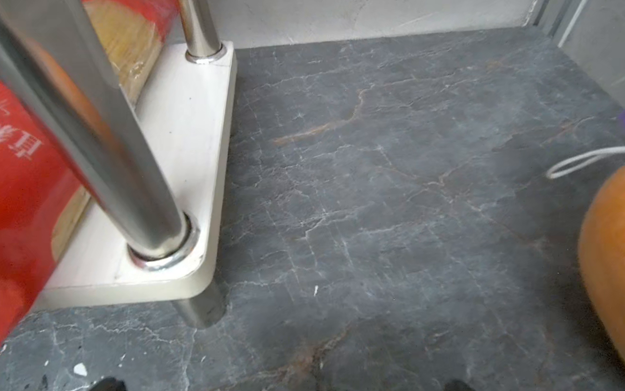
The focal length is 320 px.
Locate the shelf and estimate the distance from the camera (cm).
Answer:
[186, 119], 19.0 cm

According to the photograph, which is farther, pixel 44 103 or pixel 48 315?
pixel 48 315

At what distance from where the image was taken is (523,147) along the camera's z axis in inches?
10.48

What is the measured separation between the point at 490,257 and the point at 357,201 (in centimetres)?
8.7

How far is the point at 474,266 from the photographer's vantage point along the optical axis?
0.658 feet

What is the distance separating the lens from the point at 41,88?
73 millimetres

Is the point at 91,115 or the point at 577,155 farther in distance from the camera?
the point at 577,155

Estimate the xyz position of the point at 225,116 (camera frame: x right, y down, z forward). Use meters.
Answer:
(-0.053, -0.044, 0.192)

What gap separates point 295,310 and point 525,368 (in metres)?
0.12

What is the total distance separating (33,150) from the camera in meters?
0.12

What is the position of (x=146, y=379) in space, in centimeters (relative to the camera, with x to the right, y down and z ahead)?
(-8.7, 9.0, 15.8)

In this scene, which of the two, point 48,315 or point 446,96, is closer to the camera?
point 48,315

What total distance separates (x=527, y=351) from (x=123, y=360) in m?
0.21

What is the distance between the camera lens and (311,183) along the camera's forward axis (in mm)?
245

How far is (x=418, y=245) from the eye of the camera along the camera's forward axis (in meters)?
0.21

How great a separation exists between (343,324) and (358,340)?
0.01 metres

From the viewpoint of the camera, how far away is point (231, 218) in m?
0.22

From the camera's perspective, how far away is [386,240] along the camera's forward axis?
213mm
